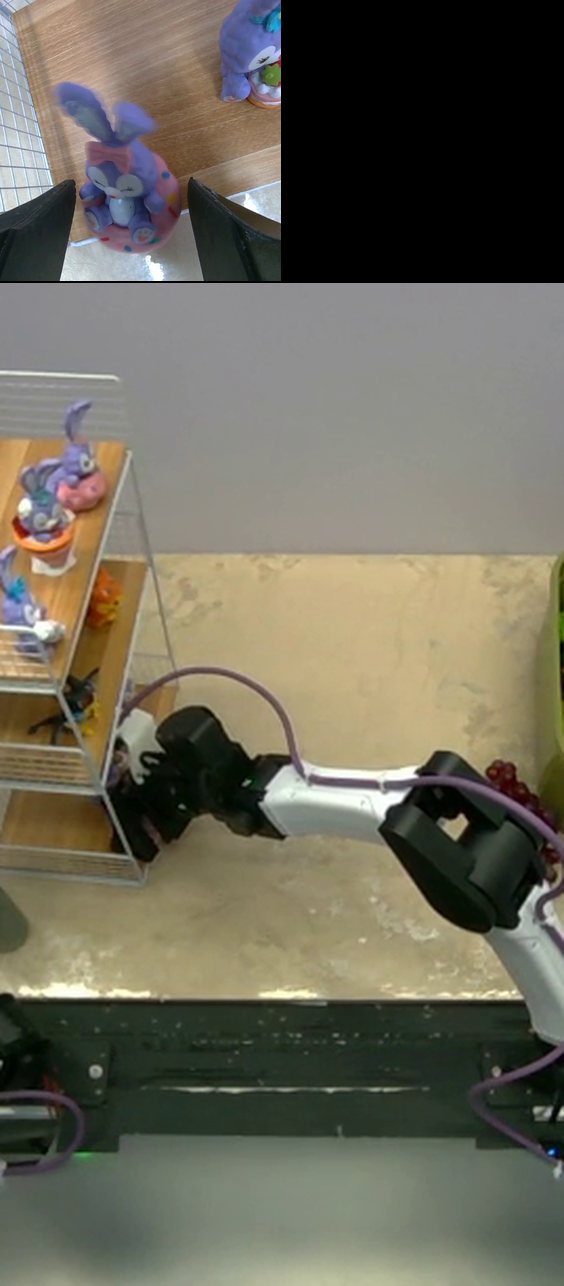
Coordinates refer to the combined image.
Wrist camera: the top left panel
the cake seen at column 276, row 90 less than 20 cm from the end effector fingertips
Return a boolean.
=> true
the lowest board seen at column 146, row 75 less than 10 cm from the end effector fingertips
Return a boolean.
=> true
